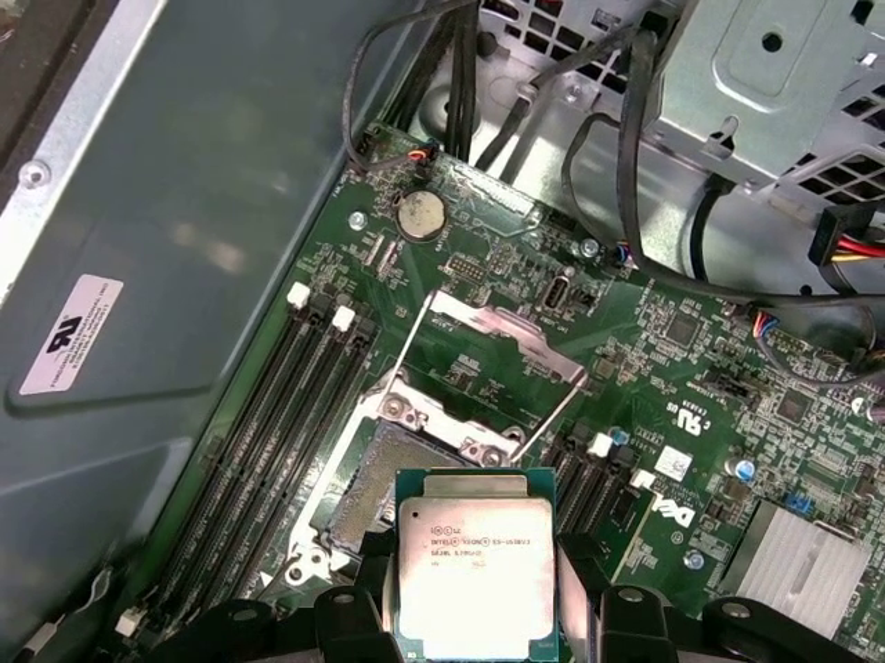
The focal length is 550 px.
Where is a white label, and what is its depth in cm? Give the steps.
Position in the image: (62, 355)
Edges: (42, 393), (103, 278)
Size in the image = √((103 - 42)² + (393 - 278)²) = 130 px
Physical size ≈ 3.0 cm
Distance = focal length · physical size / size in the image = 550 · 3.0 / 130 = 12.7 cm
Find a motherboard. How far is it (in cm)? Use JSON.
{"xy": [450, 325], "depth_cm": 23.6}
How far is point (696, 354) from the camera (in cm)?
23.6
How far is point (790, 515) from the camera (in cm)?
22.7
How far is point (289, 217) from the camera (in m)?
0.214
